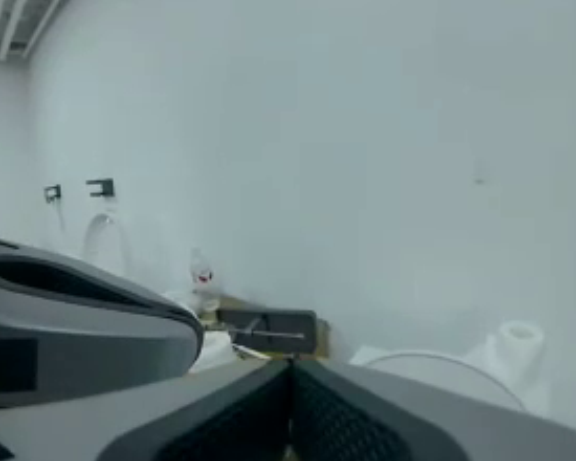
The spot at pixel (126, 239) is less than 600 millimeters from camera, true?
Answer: No
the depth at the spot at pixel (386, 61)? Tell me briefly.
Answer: Its depth is about 631 millimeters.
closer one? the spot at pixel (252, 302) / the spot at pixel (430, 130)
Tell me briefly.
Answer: The spot at pixel (430, 130), it seems.
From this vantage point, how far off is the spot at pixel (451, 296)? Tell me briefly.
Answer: Around 666 millimeters.
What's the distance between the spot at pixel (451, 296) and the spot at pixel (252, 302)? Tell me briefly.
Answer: They're about 648 millimeters apart.
